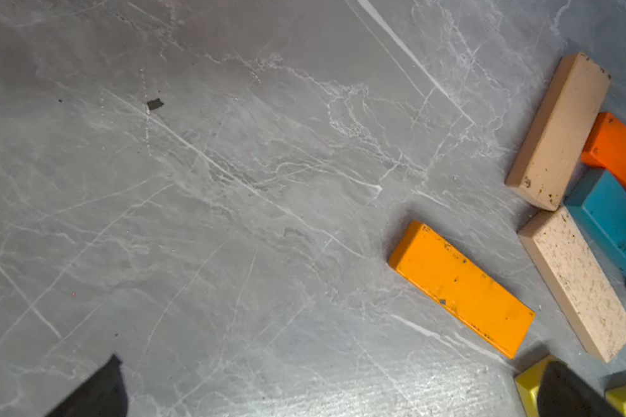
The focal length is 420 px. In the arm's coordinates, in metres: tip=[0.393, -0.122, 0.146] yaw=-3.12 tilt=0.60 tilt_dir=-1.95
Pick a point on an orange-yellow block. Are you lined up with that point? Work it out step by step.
Orange-yellow block: at (426, 259)
Going straight down, the gripper lands at: (272, 273)
Error right in the image ≈ 0.079 m
Error up in the image ≈ 0.004 m
Image right, in the arm's axes = (cos(yaw), sin(yaw)) = (cos(-3.12), sin(-3.12)) = (-1.000, -0.022)
Image up, in the arm's axes = (-sin(yaw), cos(yaw)) = (0.022, -1.000)
Move = error right × image right + error up × image up = 0.079 × (-1.000, -0.022) + 0.004 × (0.022, -1.000) = (-0.079, -0.006) m
New position = tip + move = (0.393, -0.122) + (-0.079, -0.006) = (0.314, -0.128) m
Length of the move = √((-0.079)² + (-0.006)²) = 0.079 m
Lined up (within 0.02 m)? 0.079 ≥ 0.02, so no
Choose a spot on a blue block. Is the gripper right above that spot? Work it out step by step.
Blue block: at (603, 209)
Going straight down, the gripper lands at: (272, 273)
Error right in the image ≈ 0.194 m
Error up in the image ≈ 0.026 m
Image right, in the arm's axes = (cos(yaw), sin(yaw)) = (cos(-3.12), sin(-3.12)) = (-1.000, -0.022)
Image up, in the arm's axes = (-sin(yaw), cos(yaw)) = (0.022, -1.000)
Move = error right × image right + error up × image up = 0.194 × (-1.000, -0.022) + 0.026 × (0.022, -1.000) = (-0.193, -0.030) m
New position = tip + move = (0.393, -0.122) + (-0.193, -0.030) = (0.200, -0.152) m
Length of the move = √((-0.193)² + (-0.030)²) = 0.195 m
Lined up (within 0.02 m)? 0.195 ≥ 0.02, so no
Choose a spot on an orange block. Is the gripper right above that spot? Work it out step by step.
Orange block: at (616, 149)
Going straight down, the gripper lands at: (272, 273)
Error right in the image ≈ 0.206 m
Error up in the image ≈ 0.061 m
Image right, in the arm's axes = (cos(yaw), sin(yaw)) = (cos(-3.12), sin(-3.12)) = (-1.000, -0.022)
Image up, in the arm's axes = (-sin(yaw), cos(yaw)) = (0.022, -1.000)
Move = error right × image right + error up × image up = 0.206 × (-1.000, -0.022) + 0.061 × (0.022, -1.000) = (-0.205, -0.066) m
New position = tip + move = (0.393, -0.122) + (-0.205, -0.066) = (0.188, -0.188) m
Length of the move = √((-0.205)² + (-0.066)²) = 0.215 m
Lined up (within 0.02 m)? 0.215 ≥ 0.02, so no
